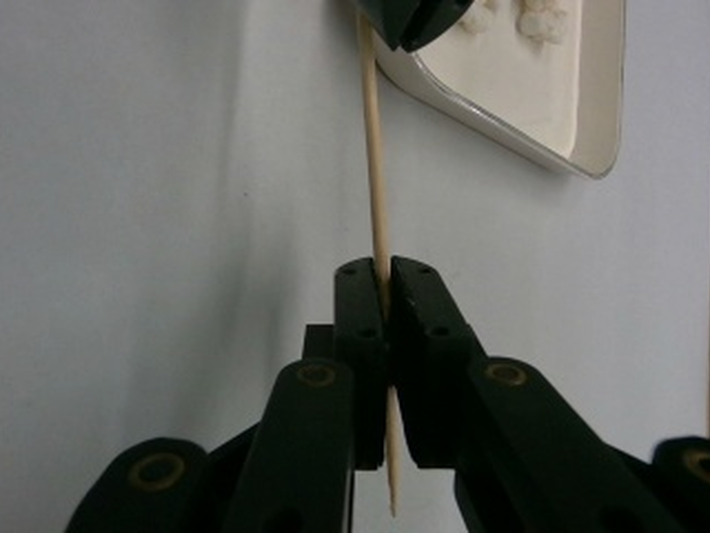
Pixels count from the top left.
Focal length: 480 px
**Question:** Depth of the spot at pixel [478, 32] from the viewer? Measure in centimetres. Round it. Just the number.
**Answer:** 17

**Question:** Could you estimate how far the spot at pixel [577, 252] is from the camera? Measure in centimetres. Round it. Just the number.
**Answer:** 23

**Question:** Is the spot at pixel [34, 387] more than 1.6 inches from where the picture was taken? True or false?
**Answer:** true

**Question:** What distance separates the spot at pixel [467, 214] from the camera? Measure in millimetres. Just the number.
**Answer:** 174

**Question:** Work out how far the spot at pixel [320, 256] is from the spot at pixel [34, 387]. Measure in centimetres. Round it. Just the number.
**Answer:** 7

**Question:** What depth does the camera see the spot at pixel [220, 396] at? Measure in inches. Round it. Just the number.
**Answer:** 4

